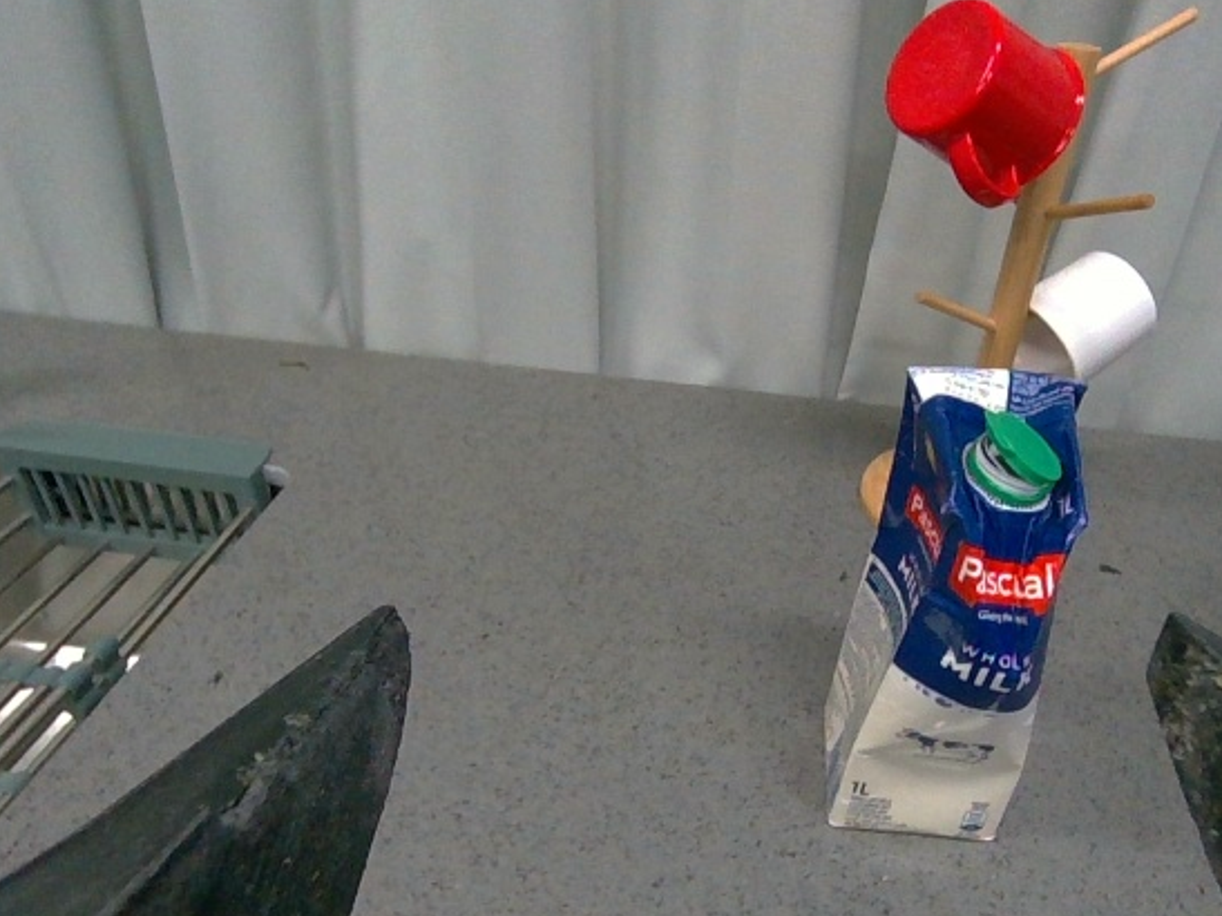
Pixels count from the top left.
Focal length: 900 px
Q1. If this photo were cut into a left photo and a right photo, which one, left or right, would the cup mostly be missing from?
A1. left

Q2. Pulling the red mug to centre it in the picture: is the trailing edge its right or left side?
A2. right

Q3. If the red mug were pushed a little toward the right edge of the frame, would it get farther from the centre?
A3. yes

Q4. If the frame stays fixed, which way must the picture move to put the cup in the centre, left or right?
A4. left

